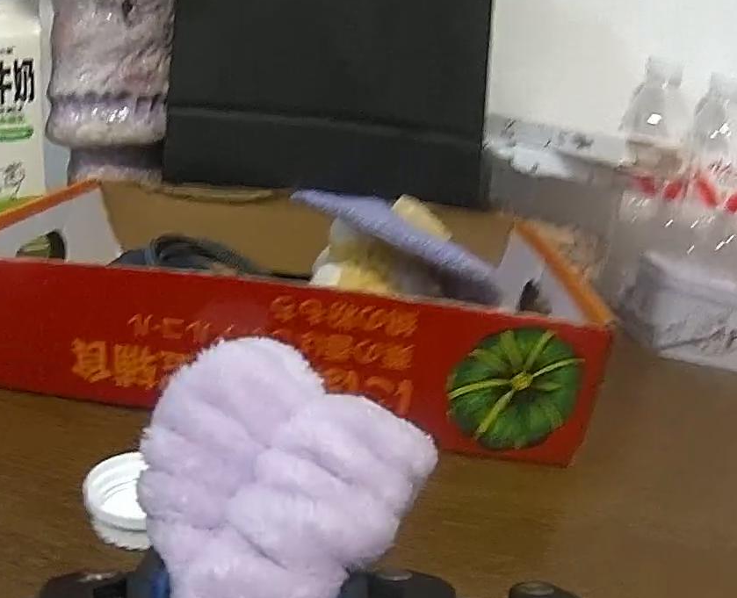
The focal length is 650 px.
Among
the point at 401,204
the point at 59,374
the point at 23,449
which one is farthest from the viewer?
the point at 401,204

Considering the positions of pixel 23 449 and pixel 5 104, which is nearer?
pixel 23 449

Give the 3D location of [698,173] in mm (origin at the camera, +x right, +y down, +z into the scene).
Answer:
(284, -113, 500)

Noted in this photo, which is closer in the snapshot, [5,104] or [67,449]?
[67,449]

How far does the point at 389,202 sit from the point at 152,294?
263 mm

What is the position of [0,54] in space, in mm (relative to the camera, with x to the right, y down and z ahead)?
(-297, -221, 463)

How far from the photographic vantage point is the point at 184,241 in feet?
1.29

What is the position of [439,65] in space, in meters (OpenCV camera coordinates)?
(0.056, -0.170, 0.455)

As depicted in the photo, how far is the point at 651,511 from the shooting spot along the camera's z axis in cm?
26.2

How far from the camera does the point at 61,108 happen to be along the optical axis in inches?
19.70

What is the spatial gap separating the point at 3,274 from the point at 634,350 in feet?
1.36

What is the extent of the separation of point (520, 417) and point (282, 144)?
307mm

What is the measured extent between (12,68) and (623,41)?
529 millimetres

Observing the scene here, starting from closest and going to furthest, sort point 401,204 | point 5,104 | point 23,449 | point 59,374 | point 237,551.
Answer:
point 237,551 < point 23,449 < point 59,374 < point 401,204 < point 5,104

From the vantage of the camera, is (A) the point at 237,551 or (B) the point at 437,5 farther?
(B) the point at 437,5

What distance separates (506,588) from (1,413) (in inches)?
9.22

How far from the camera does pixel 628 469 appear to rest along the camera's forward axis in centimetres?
29.5

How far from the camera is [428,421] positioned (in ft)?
0.92

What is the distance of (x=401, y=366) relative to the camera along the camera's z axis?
272 millimetres

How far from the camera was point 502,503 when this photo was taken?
256mm

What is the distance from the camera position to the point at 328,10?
1.520 feet

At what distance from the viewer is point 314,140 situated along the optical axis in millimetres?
492

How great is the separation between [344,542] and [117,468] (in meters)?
0.15
